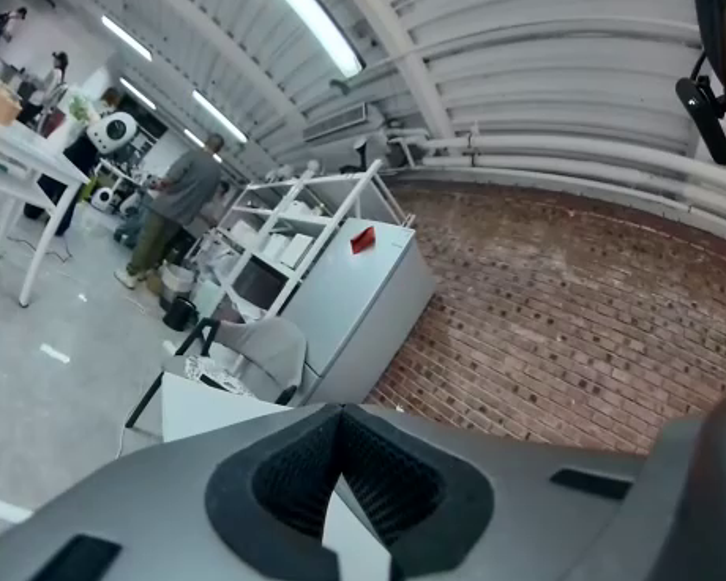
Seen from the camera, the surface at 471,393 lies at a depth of 1.25 meters.
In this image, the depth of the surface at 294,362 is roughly 1.07 meters.
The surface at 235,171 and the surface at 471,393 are 6.17 meters apart.
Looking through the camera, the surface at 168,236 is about 1.88 meters away.
